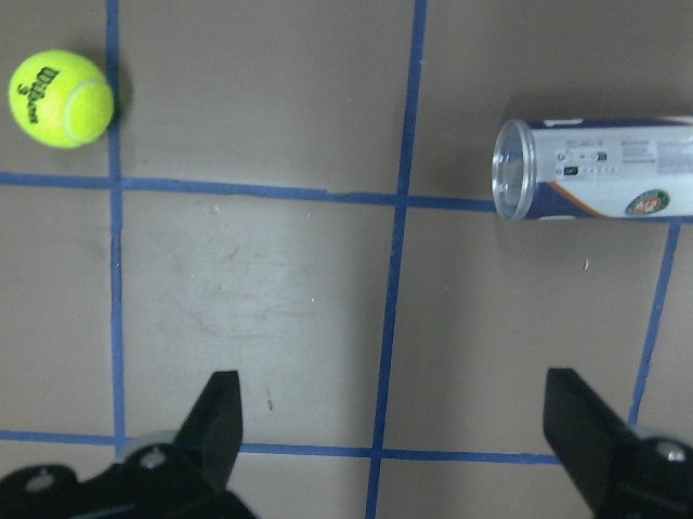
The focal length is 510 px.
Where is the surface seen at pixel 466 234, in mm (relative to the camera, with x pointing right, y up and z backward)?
(96, 21, -438)

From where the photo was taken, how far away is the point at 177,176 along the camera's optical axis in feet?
1.381

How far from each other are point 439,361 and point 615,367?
0.165 meters

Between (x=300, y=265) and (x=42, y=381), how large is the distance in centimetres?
25.8

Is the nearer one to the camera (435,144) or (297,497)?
(435,144)

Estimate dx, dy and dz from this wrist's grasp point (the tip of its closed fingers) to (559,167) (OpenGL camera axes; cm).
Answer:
(13.1, 10.2, -19.4)

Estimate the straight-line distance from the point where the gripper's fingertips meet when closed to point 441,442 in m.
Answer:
0.357

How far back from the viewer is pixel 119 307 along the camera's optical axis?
1.457 ft

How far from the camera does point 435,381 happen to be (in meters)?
0.467

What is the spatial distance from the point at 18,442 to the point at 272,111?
1.265ft

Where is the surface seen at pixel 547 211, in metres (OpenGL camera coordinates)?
(0.141, 0.034, -0.372)

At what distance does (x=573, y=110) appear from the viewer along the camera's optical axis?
16.48 inches

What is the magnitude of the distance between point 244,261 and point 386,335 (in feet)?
0.466

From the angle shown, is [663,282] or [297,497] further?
[297,497]

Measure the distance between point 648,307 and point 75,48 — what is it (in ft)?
1.745

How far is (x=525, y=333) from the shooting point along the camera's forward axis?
0.459 metres

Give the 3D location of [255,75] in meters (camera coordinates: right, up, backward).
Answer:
(-0.080, 0.146, -0.405)

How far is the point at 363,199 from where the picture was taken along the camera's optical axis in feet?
1.408

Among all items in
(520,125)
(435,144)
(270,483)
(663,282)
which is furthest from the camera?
(270,483)

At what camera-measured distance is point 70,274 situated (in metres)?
0.436

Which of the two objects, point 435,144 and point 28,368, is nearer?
point 435,144

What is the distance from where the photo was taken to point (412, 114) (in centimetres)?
41.5

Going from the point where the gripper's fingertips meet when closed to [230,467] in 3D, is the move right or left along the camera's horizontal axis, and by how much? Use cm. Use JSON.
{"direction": "left", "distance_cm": 4.5}

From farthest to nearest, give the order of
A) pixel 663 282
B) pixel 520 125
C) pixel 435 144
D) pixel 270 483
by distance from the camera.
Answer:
pixel 270 483
pixel 663 282
pixel 435 144
pixel 520 125

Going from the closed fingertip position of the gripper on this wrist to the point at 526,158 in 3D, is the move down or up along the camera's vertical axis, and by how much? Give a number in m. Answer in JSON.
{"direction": "up", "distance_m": 0.108}

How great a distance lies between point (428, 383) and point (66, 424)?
336 mm

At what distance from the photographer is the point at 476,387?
1.541ft
